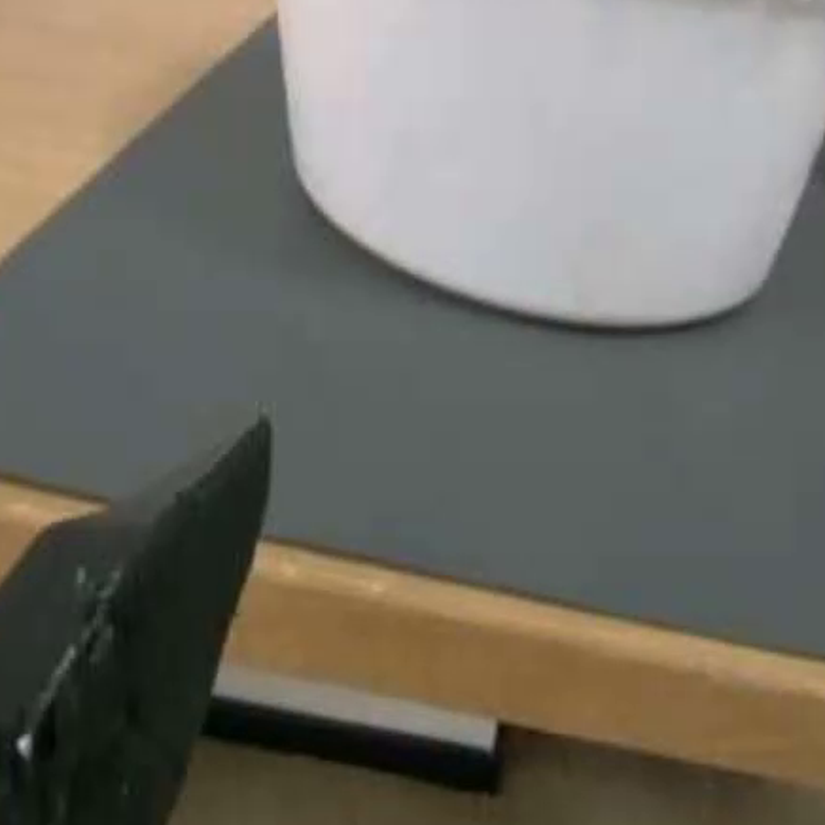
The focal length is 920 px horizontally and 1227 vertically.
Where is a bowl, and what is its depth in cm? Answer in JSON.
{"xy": [570, 80], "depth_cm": 25.9}
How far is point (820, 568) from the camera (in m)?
0.241
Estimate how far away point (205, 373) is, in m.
0.251
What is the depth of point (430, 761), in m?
1.188
